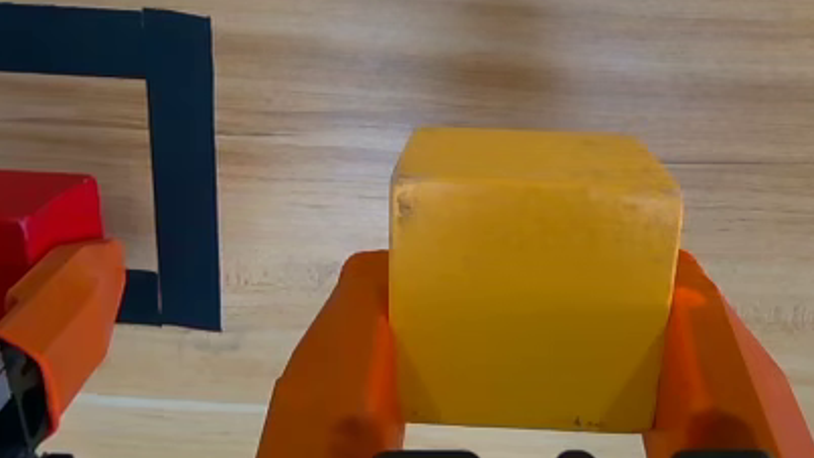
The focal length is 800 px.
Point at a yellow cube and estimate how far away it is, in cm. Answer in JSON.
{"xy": [533, 238], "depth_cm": 11.7}
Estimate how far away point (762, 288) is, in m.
0.264
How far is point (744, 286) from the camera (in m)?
0.263
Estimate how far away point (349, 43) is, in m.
0.233
